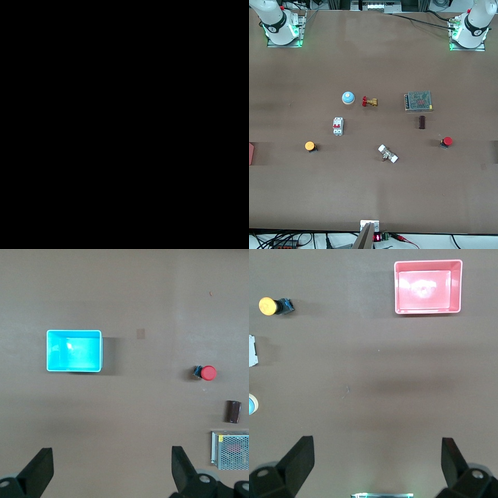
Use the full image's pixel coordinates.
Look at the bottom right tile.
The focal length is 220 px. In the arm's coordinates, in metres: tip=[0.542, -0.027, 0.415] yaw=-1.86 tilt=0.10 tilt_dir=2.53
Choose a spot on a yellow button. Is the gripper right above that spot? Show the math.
Yellow button: pixel (270, 306)
Where the gripper would land: (393, 352)
Error right in the image ≈ -0.269 m
Error up in the image ≈ 0.120 m
Image right, in the arm's axes = (cos(yaw), sin(yaw)) = (cos(-1.86), sin(-1.86)) = (-0.285, -0.958)
Image up, in the arm's axes = (-sin(yaw), cos(yaw)) = (0.958, -0.285)
Move = error right · image right + error up · image up = -0.269 · (-0.285, -0.958) + 0.120 · (0.958, -0.285) = (0.192, 0.224) m
Goal = tip + move = (0.542, -0.027) + (0.192, 0.224) = (0.734, 0.197) m
Distance to move = √(0.192² + 0.224²) = 0.295 m
Lined up (within 0.02 m)? 0.295 ≥ 0.02, so no
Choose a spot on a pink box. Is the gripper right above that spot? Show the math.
Pink box: pixel (428, 312)
Where the gripper would land: (393, 352)
Error right in the image ≈ 0.081 m
Error up in the image ≈ 0.103 m
Image right, in the arm's axes = (cos(yaw), sin(yaw)) = (cos(-1.86), sin(-1.86)) = (-0.285, -0.958)
Image up, in the arm's axes = (-sin(yaw), cos(yaw)) = (0.958, -0.285)
Move = error right · image right + error up · image up = 0.081 · (-0.285, -0.958) + 0.103 · (0.958, -0.285) = (0.076, -0.107) m
Goal = tip + move = (0.542, -0.027) + (0.076, -0.107) = (0.618, -0.134) m
Distance to move = √(0.076² + (-0.107)²) = 0.131 m
Lined up (within 0.02 m)? 0.131 ≥ 0.02, so no
